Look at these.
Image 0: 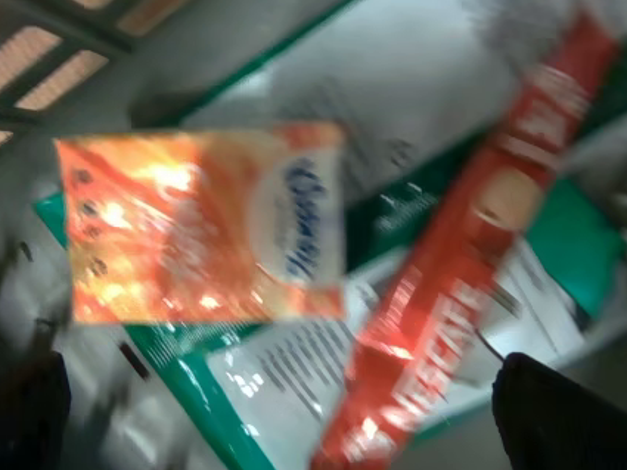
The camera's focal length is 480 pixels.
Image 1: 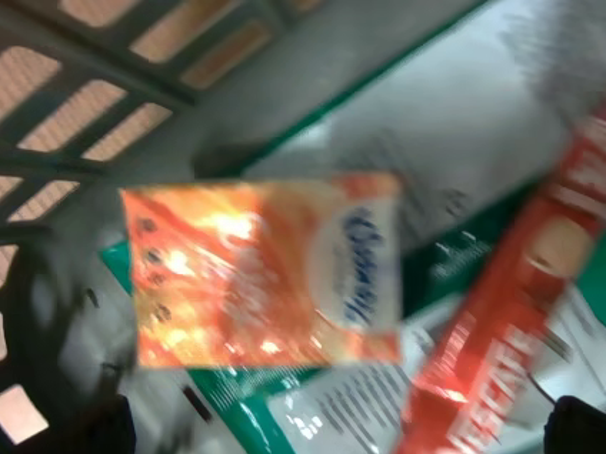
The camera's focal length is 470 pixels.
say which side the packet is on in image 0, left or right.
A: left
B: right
B
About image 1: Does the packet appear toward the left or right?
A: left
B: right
B
